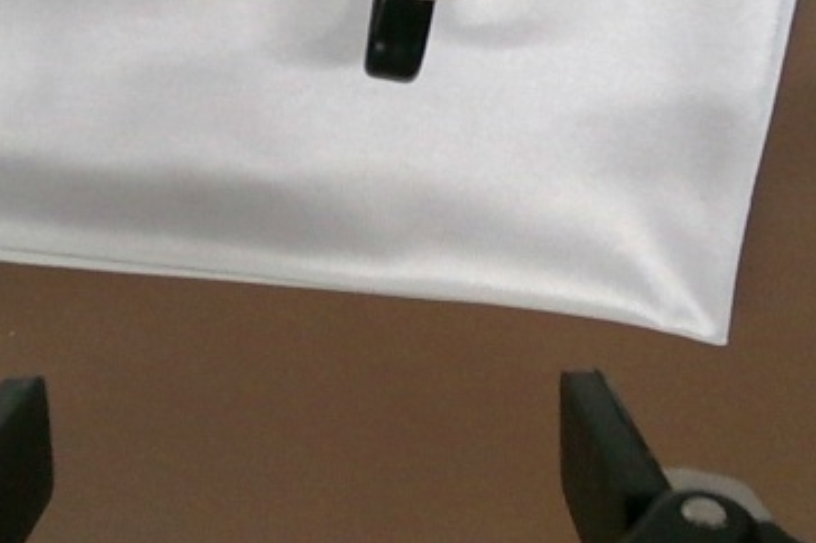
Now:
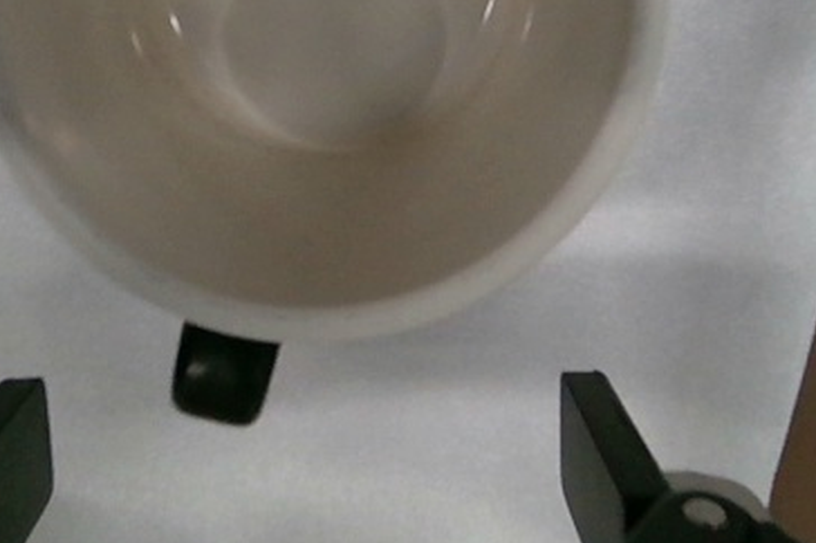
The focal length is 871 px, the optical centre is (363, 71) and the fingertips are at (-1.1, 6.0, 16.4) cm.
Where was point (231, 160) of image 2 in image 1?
out of view
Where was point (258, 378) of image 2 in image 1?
[415, 47]
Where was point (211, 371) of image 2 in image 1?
[387, 45]
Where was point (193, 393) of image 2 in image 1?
[378, 61]
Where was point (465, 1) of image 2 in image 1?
out of view
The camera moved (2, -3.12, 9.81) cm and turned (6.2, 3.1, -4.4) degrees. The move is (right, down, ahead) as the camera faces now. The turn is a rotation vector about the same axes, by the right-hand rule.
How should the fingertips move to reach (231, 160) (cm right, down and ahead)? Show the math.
Same point in image 1: out of view, so can't triangulate
Depth ~ 18.7 cm
Right of the camera = (x - centre x) * depth / focal length = (231 - 363) * 18.7 / 871 = -2.8 cm
Down from the camera = (y - centre y) * depth / focal length = (160 - 71) * 18.7 / 871 = 1.9 cm
Offset = (right, down, depth) - fingertips = (-2.8, 1.9, 18.7) - (-1.1, 6.0, 16.4) = (-1.7, -4.1, 2.3) cm
Between the fingers? no
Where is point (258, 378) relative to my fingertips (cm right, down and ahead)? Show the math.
Same point in image 1: (415, 47)
Lens distortion: small
Without the rotation = (415, 47) rotated by (-6.2, -3.1, 4.4) degrees = (366, 144)
Parallax in y = 144 - 378 = -234 px
Pixels from centre = 144 - 71 = 73 px
Depth = (focal length * move down - pixels from centre * move ahead) / parallax = (871 * (-3.12) - 73 * 9.81) / (-234) = (-2717.52 - 716.13) / (-234) = -3433.65 / (-234) = 14.7 cm
Right of the camera = (x - centre x) * depth / focal length = (258 - 363) * 14.7 / 871 = -1.8 cm
Down from the camera = (y - centre y) * depth / focal length = (378 - 71) * 14.7 / 871 = 5.2 cm
Offset = (right, down, depth) - fingertips = (-1.8, 5.2, 14.7) - (-1.1, 6.0, 16.4) = (-0.7, -0.8, -1.7) cm
Between the fingers? yes
